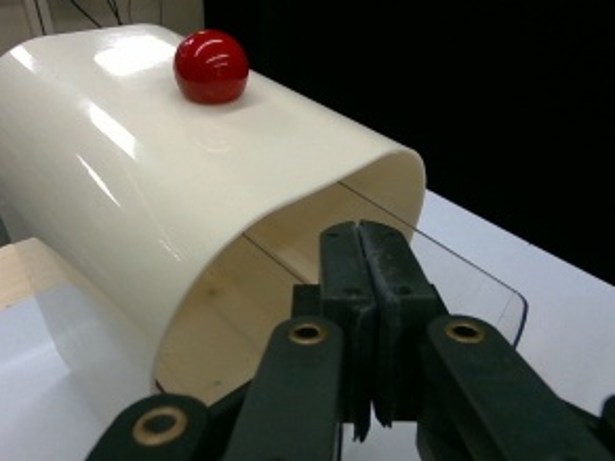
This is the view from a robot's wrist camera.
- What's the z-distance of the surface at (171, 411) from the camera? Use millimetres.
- Around 61 mm.
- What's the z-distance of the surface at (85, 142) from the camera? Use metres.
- I'd estimate 0.151 m.
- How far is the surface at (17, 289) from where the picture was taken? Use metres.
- Estimated at 0.391 m.
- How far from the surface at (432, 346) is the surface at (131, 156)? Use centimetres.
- Straight line: 11.0 cm.
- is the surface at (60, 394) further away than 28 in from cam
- no
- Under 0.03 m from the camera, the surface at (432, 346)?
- no
